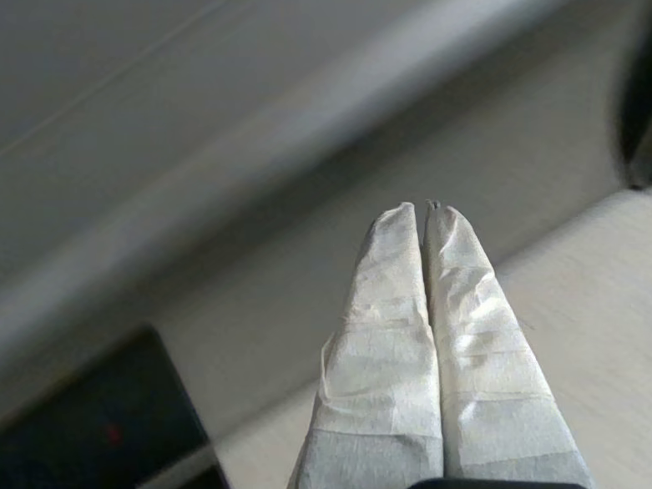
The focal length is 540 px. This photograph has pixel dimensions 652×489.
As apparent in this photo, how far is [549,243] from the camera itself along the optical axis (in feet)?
1.09

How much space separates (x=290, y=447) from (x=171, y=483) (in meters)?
0.09

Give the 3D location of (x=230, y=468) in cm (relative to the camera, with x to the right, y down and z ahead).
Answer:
(-6.3, 14.9, 35.8)

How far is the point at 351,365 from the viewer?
87mm

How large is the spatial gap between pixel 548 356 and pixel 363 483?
0.28 m

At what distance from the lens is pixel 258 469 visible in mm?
352

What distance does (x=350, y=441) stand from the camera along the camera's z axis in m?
0.08

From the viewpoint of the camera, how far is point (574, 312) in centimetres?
31.6

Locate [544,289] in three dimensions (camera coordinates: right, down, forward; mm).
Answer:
(137, 28, 325)

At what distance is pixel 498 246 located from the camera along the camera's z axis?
1.121 ft

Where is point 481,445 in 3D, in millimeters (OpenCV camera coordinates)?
(22, 29, 75)

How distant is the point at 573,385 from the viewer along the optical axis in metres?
0.31

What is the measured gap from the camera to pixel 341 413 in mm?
81

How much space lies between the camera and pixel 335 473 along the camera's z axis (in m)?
0.07
